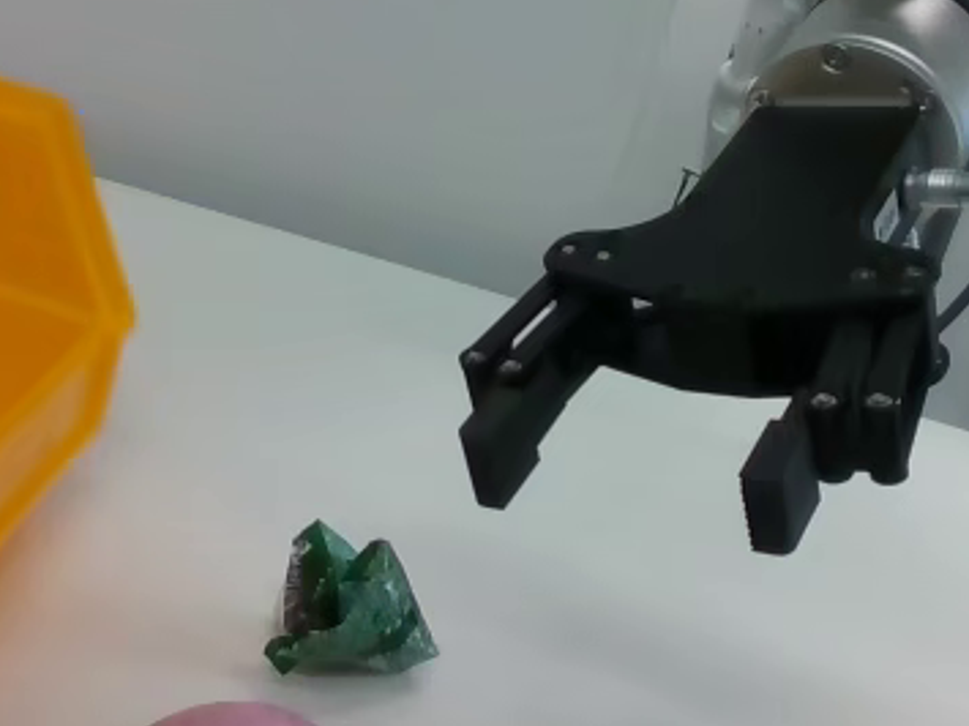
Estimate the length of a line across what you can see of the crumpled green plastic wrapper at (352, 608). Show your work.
Actual span ≈ 3.3 cm
Edges: (352, 549), (352, 672)
Apparent span = 672 − 549 = 123 px
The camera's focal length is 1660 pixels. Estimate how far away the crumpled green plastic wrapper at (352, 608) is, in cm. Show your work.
Distance = focal length × actual span / apparent span = 1660 × 3.3 / 123 = 44.5 cm
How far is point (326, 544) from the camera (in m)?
0.46
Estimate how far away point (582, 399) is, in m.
0.70
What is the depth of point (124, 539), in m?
0.50
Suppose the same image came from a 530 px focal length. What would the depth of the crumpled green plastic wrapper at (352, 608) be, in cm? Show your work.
Distance = focal length × actual span / apparent span = 530 × 3.3 / 123 = 14.2 cm
